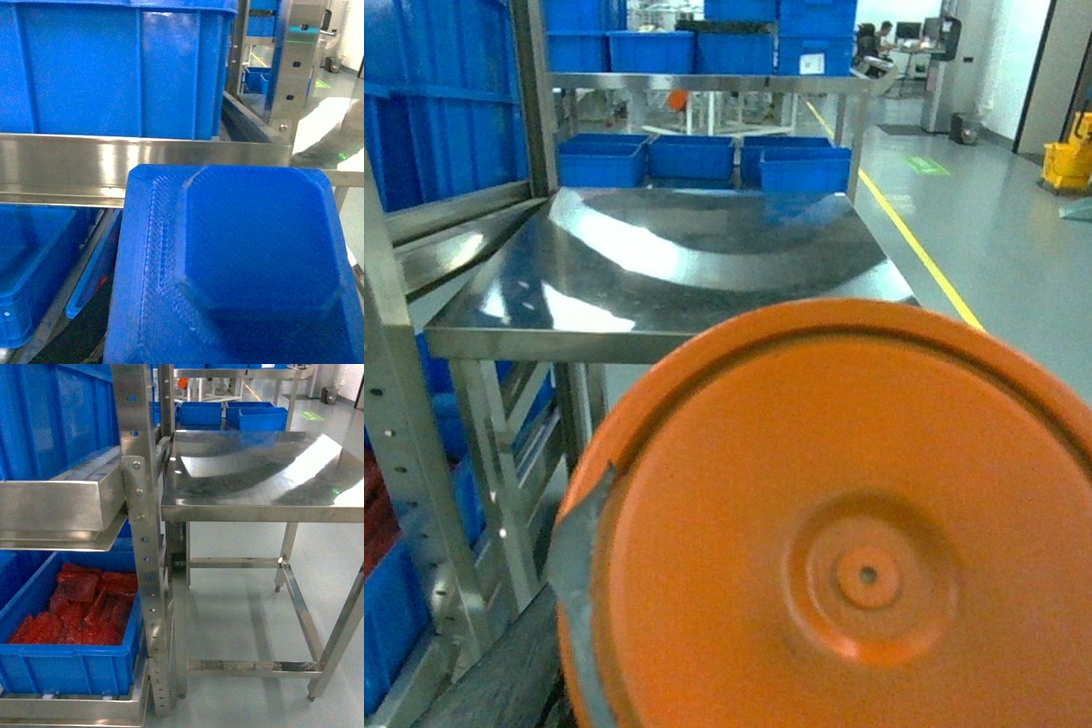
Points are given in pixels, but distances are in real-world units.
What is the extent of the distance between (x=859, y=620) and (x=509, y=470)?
71.2cm

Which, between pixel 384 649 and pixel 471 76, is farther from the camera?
pixel 471 76

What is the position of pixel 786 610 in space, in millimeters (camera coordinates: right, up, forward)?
(9, -36, 89)

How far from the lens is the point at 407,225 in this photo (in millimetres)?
683

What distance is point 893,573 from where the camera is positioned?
88mm

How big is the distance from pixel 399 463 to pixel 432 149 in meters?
0.459

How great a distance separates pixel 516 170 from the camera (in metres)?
1.137

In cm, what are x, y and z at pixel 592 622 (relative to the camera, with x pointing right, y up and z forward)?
(-1.8, -3.4, 7.9)

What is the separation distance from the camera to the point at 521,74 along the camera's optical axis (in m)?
1.012

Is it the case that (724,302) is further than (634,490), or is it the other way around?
(724,302)

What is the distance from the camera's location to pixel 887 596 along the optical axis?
0.087m

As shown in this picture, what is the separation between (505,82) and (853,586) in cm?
115.7

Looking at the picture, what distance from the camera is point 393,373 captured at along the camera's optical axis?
0.560 m

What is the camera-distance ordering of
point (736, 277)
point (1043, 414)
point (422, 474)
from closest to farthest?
point (1043, 414) → point (422, 474) → point (736, 277)

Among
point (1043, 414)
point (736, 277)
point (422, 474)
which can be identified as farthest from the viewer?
point (736, 277)

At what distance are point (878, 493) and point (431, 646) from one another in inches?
34.02

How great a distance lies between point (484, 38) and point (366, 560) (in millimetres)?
816

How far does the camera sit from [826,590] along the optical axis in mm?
89

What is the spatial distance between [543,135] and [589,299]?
0.505 m

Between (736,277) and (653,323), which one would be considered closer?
(653,323)

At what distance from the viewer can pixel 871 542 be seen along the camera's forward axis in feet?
0.294

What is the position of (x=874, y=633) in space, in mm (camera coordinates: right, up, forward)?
(21, -38, 86)

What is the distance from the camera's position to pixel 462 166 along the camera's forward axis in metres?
0.910
